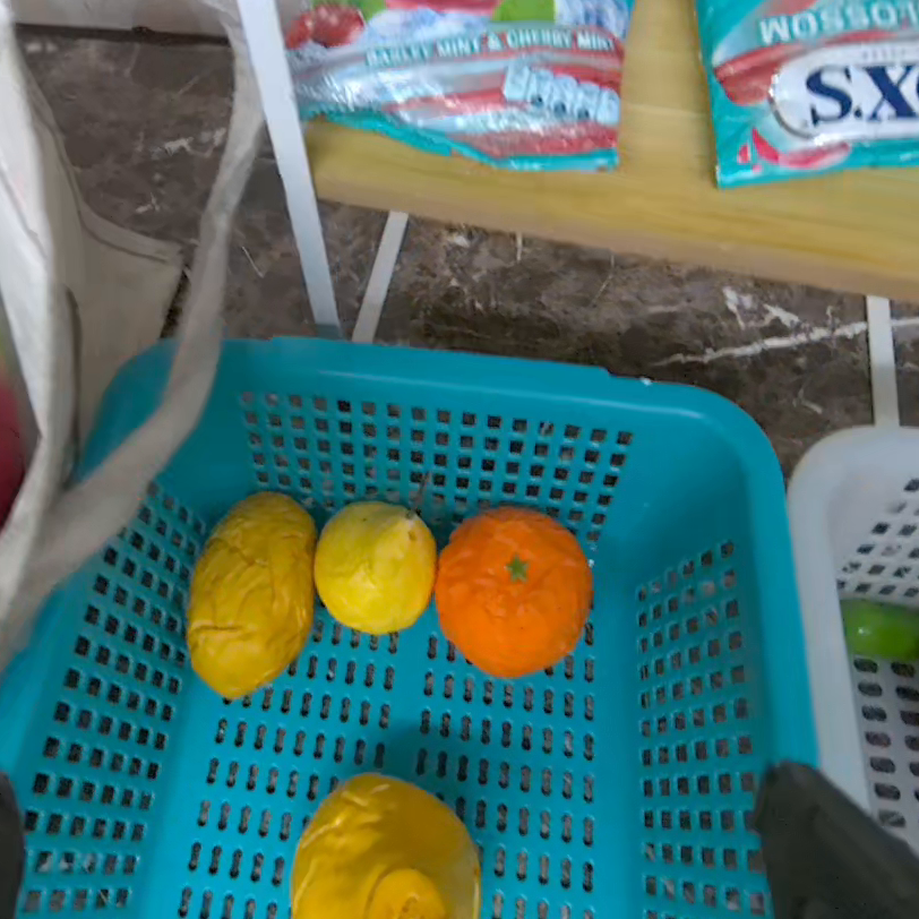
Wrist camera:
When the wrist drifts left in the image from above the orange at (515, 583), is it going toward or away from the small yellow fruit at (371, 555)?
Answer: Toward.
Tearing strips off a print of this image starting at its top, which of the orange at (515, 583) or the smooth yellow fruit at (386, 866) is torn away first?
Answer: The orange.
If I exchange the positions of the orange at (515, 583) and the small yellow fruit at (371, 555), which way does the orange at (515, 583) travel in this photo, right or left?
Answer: Left.
